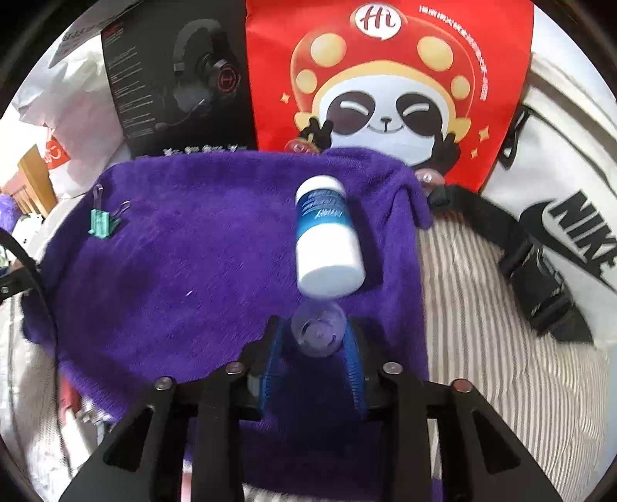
**Question:** depth from camera for point <224, 121>
**Answer:** The depth is 199 millimeters.

**Question:** What's the distance from my viewpoint to point <412, 355>?
**Answer:** Maybe 92 millimeters.

**Question:** what is distance of point <149, 268> to the camera
**Answer:** Roughly 150 millimeters.

**Question:** At what distance from the camera does point <412, 373> appear?
**Answer:** Close to 70 millimeters.

**Question:** How much distance separates the camera from point <508, 260>?
**Answer:** Point <508, 260> sits about 146 millimeters away.

